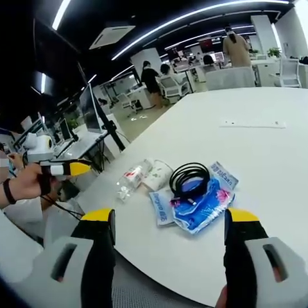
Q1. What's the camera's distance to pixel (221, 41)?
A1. About 82.2 in.

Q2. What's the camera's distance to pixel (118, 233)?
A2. About 12.4 in.

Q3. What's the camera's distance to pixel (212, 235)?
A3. About 8.7 in.

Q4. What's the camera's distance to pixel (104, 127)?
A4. About 30.0 in.

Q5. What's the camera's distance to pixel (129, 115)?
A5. About 184.1 in.

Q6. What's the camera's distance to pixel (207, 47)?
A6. About 92.2 in.

